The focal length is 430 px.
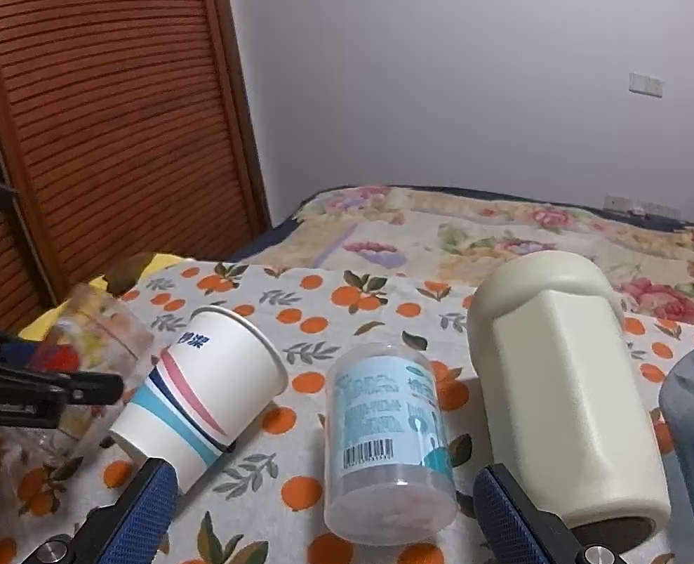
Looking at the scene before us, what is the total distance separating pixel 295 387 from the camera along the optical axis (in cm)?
26.3

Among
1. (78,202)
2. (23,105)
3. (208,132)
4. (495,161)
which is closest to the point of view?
(23,105)

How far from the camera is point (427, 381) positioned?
0.19m

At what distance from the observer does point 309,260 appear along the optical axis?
930mm

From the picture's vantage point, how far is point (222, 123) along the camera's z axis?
3.736ft

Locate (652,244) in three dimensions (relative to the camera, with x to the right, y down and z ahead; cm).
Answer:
(85.2, -13.8, 98.9)

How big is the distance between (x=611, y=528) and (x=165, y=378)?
0.672ft

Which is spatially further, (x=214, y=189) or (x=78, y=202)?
(x=214, y=189)

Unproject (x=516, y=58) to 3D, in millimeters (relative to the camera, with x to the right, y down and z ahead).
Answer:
(760, -1027, 1654)

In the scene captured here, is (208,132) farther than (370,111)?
No

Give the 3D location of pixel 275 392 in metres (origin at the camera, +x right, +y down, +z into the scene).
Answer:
(-0.039, 0.060, 0.229)

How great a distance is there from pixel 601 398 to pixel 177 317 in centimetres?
32.2

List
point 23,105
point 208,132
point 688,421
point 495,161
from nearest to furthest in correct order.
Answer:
1. point 688,421
2. point 23,105
3. point 208,132
4. point 495,161

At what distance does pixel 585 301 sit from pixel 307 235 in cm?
95.1

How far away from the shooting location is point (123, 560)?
6.6cm

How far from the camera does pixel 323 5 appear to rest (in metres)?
1.79

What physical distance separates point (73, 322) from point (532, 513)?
242 mm

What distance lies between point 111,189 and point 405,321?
74.6 centimetres

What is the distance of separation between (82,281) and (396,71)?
1.69m

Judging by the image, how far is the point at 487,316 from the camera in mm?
205

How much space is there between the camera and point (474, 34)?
1.66 m

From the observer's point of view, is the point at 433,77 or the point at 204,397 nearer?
the point at 204,397

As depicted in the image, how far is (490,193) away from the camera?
4.413 ft
